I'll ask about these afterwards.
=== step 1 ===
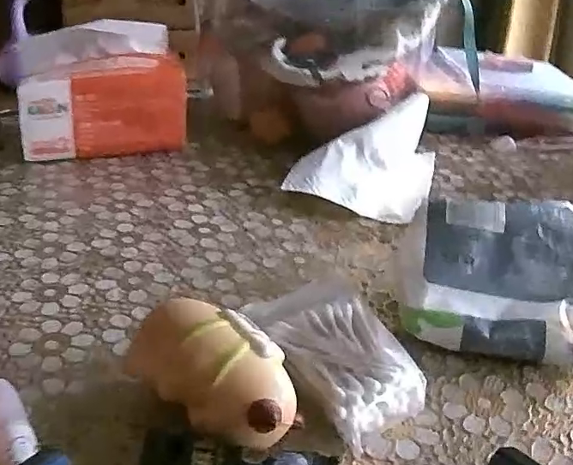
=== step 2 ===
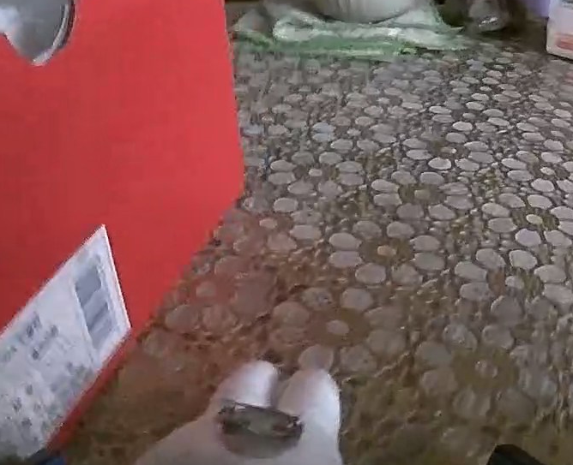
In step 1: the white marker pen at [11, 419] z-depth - 23.7 centimeters
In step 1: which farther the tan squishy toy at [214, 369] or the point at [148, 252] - the point at [148, 252]
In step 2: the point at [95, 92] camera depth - 15.7 centimeters
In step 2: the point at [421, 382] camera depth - 17.8 centimeters
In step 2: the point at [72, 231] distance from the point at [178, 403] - 5.8 centimeters
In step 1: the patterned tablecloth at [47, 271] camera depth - 35.7 centimeters
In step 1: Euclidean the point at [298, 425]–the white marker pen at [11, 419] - 11.8 centimeters
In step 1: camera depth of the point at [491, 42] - 163.0 centimeters
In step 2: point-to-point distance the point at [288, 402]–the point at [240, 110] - 22.7 centimeters
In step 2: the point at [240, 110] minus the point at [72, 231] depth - 19.1 centimeters
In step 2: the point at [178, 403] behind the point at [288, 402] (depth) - 2.6 centimeters
